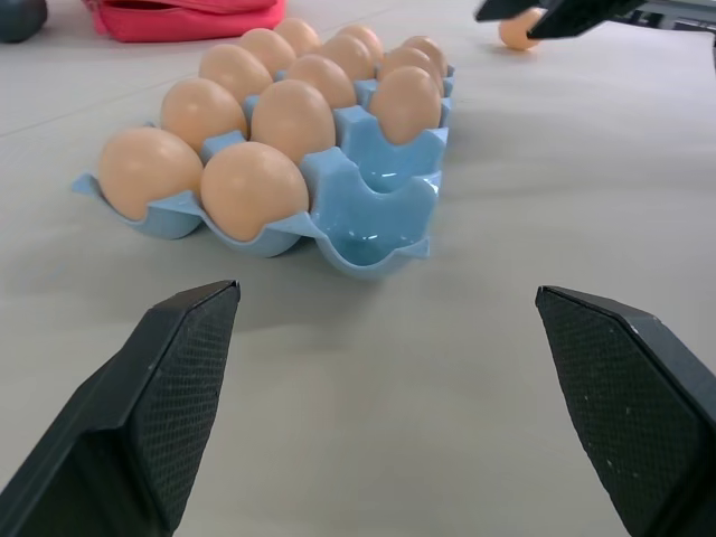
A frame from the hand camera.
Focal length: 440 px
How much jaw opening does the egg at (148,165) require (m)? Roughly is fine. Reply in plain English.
The real width of the egg at (148,165) is roughly 0.04 m.
